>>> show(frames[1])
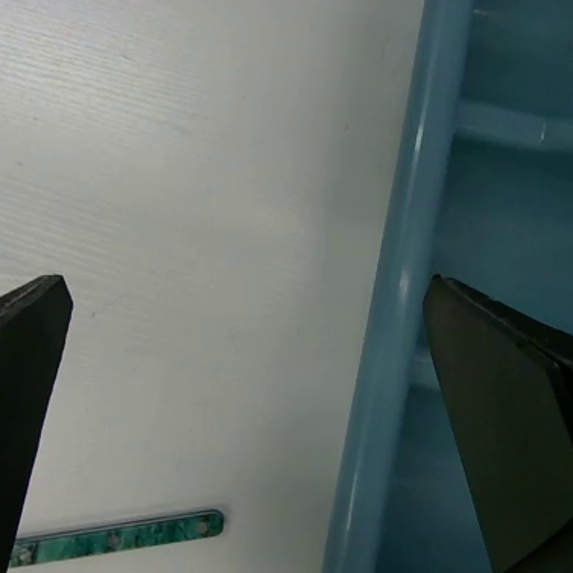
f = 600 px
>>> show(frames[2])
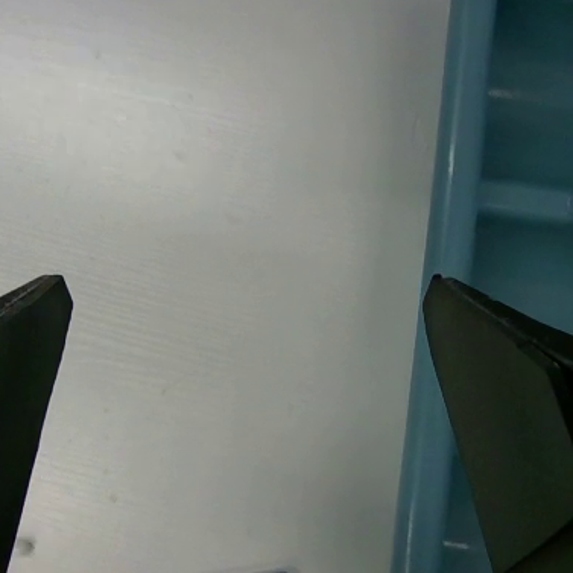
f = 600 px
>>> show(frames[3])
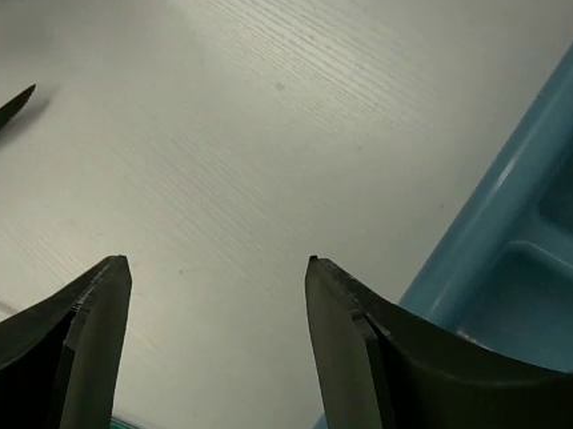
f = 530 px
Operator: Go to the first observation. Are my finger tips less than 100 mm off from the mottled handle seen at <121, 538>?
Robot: Nope
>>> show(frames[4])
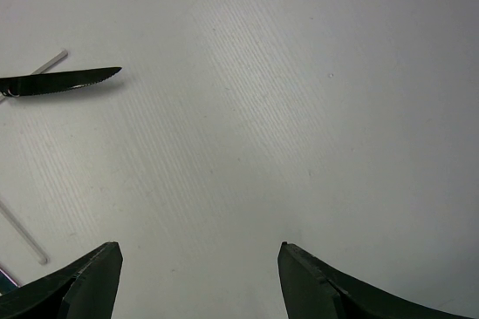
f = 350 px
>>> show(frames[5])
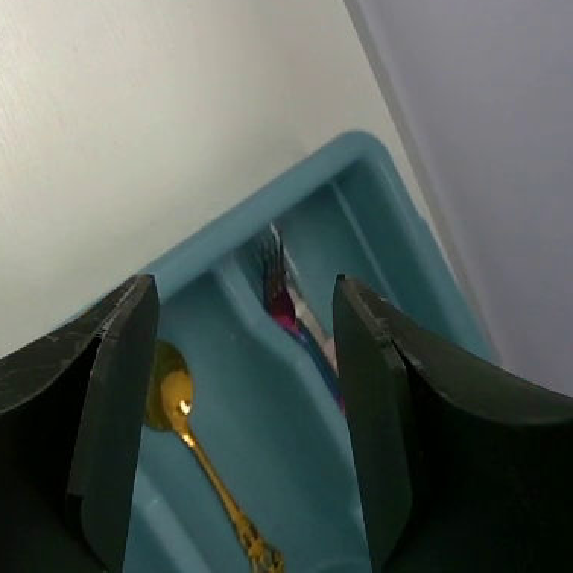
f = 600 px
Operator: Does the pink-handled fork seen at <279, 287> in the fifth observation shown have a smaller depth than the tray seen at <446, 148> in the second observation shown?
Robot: Nope
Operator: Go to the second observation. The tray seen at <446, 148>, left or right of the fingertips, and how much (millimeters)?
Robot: Right 91 mm
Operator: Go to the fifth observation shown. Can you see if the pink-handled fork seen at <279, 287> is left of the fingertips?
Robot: Nope
